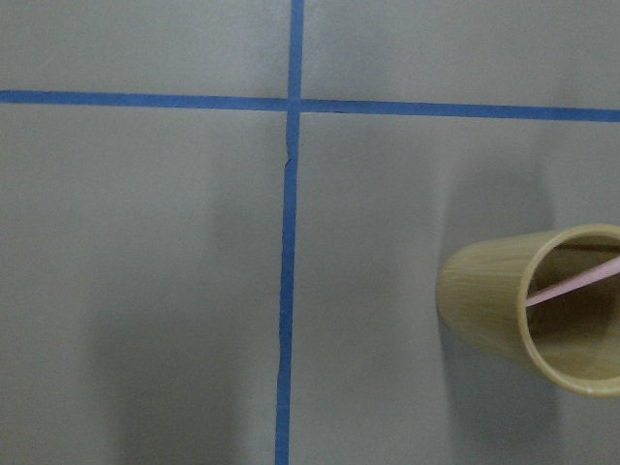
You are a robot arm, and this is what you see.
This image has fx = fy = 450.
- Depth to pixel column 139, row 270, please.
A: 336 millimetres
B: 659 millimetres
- A
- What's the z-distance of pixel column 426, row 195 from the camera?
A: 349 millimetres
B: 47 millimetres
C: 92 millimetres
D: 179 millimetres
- A
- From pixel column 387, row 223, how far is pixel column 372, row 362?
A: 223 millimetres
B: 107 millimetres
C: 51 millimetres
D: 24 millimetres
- B
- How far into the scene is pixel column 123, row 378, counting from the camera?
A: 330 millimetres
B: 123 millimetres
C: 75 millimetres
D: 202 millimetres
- A
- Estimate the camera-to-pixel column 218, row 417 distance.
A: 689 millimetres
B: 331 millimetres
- B
